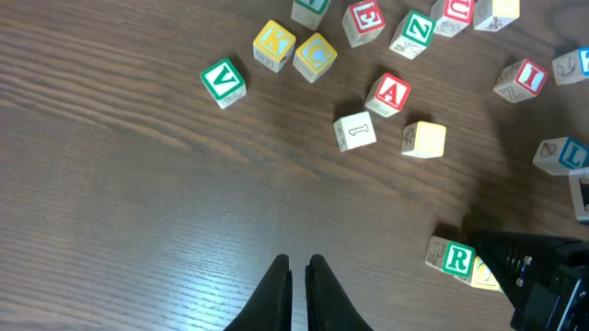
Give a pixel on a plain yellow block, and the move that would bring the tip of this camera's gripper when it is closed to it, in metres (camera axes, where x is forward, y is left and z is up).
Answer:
(423, 138), offset (0.192, -0.123, 0.060)

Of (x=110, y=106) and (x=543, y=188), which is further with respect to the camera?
(x=543, y=188)

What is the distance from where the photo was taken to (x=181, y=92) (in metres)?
0.294

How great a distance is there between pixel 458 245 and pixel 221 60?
11.16 inches

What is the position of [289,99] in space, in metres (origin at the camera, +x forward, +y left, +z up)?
(0.305, 0.007, 0.068)

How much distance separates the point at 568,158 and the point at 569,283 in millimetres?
172

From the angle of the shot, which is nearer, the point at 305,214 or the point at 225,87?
the point at 225,87

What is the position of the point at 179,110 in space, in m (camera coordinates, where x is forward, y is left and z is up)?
(0.293, 0.115, 0.054)

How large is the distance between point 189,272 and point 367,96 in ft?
0.824

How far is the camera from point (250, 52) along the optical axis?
304 mm

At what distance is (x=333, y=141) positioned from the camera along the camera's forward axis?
30.8 cm

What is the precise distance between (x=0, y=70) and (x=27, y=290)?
205mm

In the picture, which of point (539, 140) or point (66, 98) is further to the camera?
point (539, 140)

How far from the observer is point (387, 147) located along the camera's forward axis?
0.314m

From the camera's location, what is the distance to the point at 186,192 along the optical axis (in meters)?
0.290

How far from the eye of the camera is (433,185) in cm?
31.8

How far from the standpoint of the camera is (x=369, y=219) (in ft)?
1.012

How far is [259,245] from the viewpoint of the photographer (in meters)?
0.295
